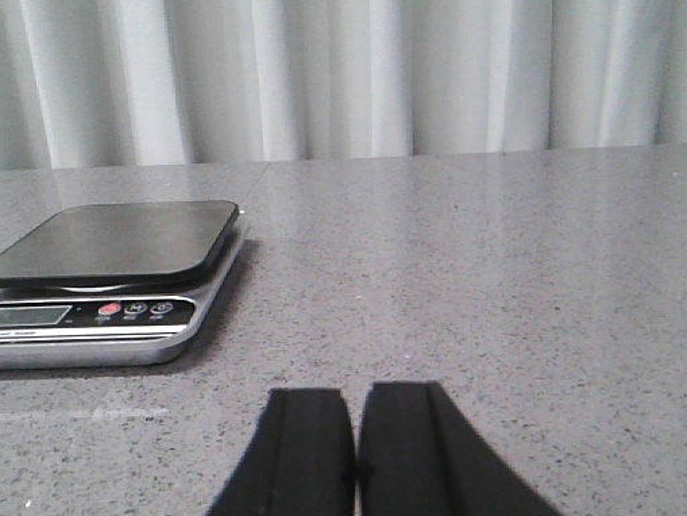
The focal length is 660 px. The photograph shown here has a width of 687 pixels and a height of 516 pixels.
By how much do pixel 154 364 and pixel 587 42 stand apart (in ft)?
2.010

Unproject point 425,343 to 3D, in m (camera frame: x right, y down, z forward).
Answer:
(0.045, 0.047, 0.362)

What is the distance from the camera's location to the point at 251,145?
0.818 meters

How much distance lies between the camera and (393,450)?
9.2 centimetres

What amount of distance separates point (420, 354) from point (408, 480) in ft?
0.882

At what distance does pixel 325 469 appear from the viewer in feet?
0.285

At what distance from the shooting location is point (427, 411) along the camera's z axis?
102 millimetres

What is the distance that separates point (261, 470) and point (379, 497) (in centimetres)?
1.6

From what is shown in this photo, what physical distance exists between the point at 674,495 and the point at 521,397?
0.077m

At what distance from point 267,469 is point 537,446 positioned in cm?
21.7

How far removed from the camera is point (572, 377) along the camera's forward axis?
1.064 ft

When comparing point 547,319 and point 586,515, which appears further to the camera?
point 547,319

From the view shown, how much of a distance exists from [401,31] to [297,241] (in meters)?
0.343

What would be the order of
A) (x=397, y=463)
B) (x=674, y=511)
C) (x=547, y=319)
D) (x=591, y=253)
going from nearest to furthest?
(x=397, y=463) → (x=674, y=511) → (x=547, y=319) → (x=591, y=253)

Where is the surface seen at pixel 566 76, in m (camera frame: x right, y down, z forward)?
(0.256, -0.209, 0.769)

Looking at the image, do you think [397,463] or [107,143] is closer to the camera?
[397,463]

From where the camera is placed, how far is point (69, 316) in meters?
0.366

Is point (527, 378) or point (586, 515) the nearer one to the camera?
point (586, 515)

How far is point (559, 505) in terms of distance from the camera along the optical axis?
0.246 m

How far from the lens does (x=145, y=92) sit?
2.587 feet

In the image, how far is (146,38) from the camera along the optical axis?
2.504 feet

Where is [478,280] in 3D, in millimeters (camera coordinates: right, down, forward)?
(88, 15, 436)

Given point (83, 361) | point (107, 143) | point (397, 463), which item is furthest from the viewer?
point (107, 143)
